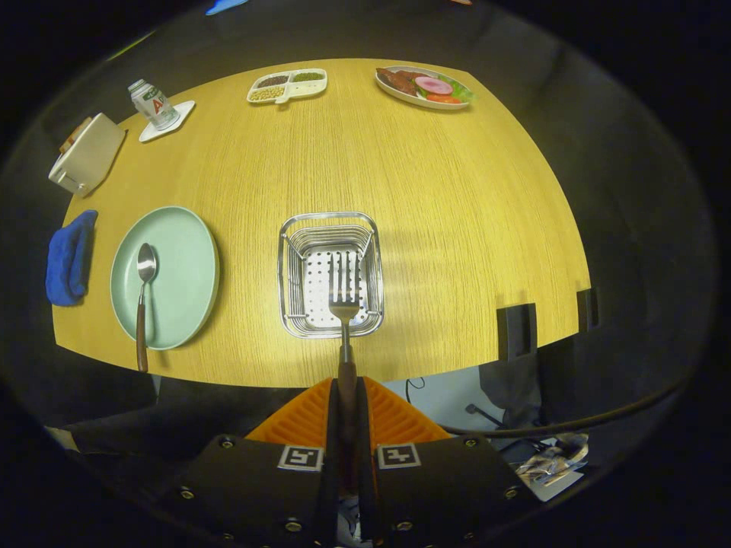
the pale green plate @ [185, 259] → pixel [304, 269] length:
6.6 inches.
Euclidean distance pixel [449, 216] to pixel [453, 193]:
1.7 inches.
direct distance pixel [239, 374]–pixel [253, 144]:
15.0 inches.
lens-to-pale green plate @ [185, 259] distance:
10.2 inches.
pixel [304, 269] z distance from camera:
10.7 inches.
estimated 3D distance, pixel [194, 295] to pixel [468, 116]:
22.7 inches.
